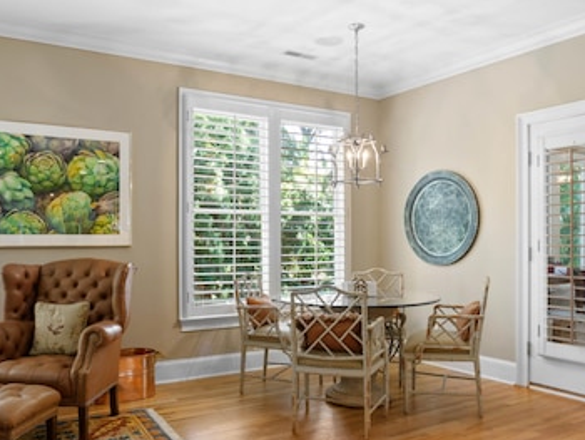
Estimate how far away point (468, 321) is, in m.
4.090
